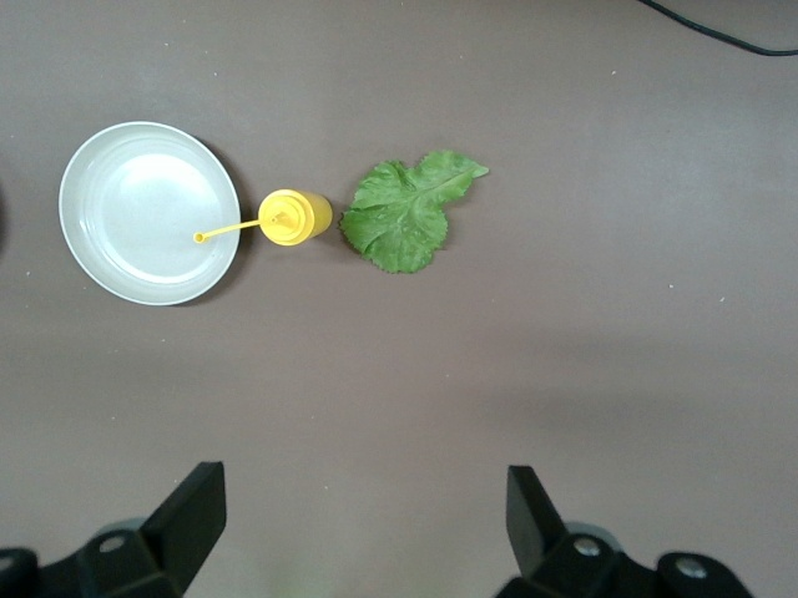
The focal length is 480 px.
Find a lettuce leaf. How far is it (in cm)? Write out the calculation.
Location: (394, 223)
Edges: (372, 260), (440, 151)
Apparent span = sqrt((440 - 372)^2 + (260 - 151)^2) = 128 px
Actual span: about 14.2 cm
Depth = focal length * actual span / apparent span = 480 * 14.2 / 128 = 53.2 cm
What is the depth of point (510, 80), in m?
0.52
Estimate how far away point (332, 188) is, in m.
0.54
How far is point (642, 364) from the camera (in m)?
0.58
